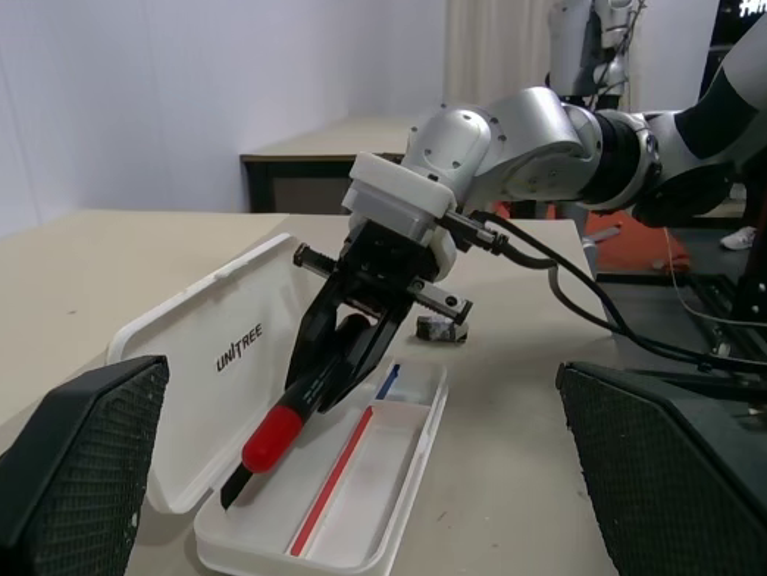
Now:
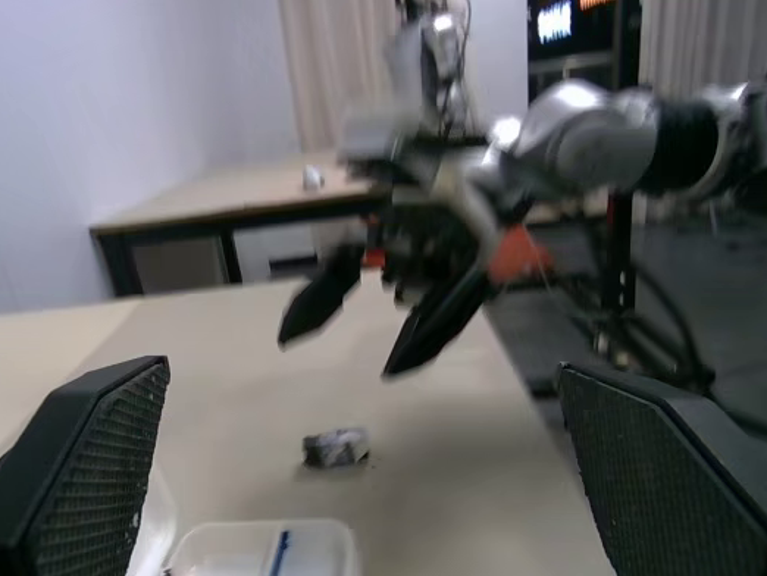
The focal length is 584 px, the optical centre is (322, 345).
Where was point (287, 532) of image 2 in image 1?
[398, 365]
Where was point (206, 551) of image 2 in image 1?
hidden
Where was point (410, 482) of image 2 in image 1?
[497, 358]
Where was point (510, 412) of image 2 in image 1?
[593, 330]
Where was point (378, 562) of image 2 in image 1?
[462, 394]
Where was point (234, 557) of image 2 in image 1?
hidden
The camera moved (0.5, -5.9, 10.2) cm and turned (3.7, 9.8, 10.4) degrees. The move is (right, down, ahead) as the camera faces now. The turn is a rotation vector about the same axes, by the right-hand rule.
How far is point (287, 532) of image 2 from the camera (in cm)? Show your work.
In image 1: (398, 365)
Lens distortion: small
With the camera's turn undone = (398, 365) rotated by (-3.7, -9.8, -10.4) degrees = (304, 397)
Parallax in y = 397 - 532 = -135 px
Pixels from centre = 397 - 345 = 52 px
Depth = (focal length * move down - pixels from centre * move ahead) / parallax = (584 * (-5.9) - 52 * 10.2) / (-135) = (-3445.6 - 530.4) / (-135) = -3976 / (-135) = 29.5 cm
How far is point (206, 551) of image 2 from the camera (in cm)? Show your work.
In image 1: hidden, so can't triangulate
Depth: about 29.3 cm
